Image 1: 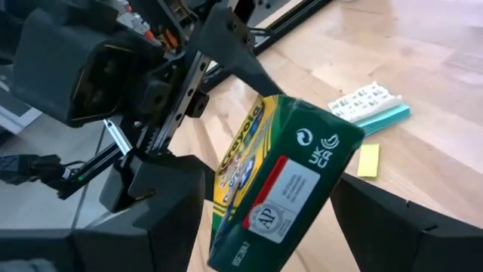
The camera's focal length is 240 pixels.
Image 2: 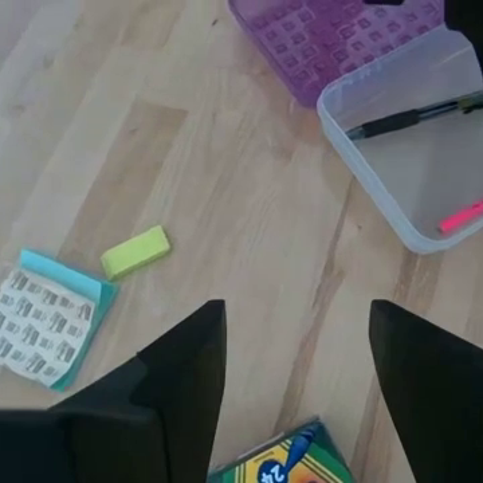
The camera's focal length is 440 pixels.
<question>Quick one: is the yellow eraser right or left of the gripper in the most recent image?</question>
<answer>left</answer>
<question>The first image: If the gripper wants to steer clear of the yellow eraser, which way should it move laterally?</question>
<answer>left</answer>
